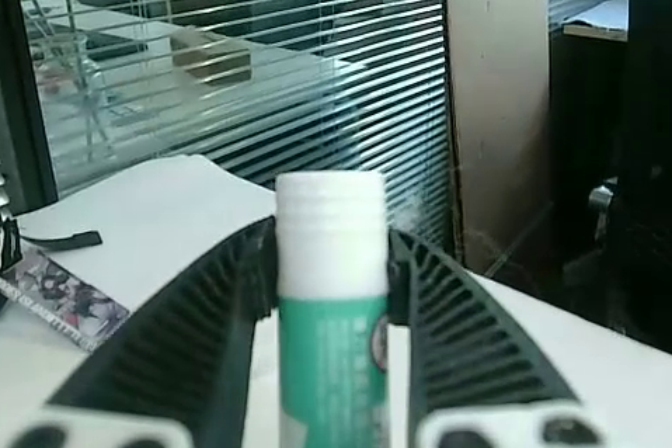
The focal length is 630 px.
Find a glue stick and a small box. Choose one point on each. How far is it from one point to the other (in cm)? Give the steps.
Glue stick: pixel (330, 214), depth ~ 11.7 cm
Small box: pixel (215, 59), depth ~ 88.9 cm
Offset across the image ~ 22.5 cm
Depth offset = 88.9 - 11.7 = 77.2 cm
Distance = sqrt(offset across the image**2 + depth offset**2) = sqrt(22.5**2 + 77.2**2) = 80.4 cm
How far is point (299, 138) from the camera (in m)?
1.052
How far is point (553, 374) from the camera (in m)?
0.085
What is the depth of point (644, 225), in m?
0.806
